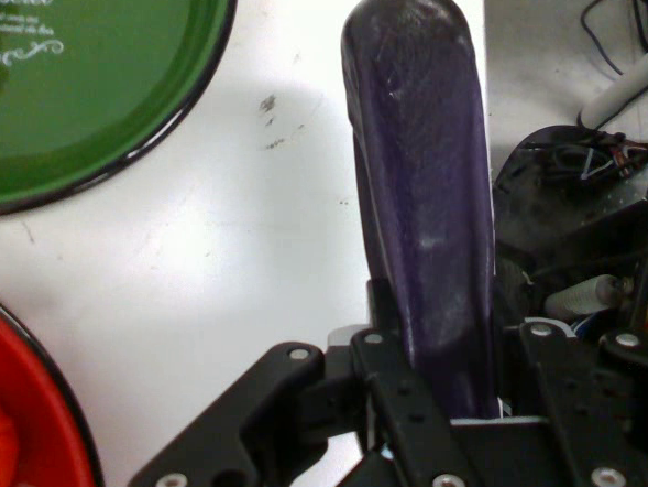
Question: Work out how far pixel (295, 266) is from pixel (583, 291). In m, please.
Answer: 0.453 metres.

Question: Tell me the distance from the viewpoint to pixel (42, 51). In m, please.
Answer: 0.302 metres.

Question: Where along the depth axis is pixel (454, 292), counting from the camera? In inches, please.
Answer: 6.8 inches.

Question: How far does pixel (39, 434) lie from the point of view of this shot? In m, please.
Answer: 0.253 metres.

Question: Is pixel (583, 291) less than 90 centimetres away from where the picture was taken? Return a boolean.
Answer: True

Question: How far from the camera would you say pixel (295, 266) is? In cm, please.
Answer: 29.9 centimetres.

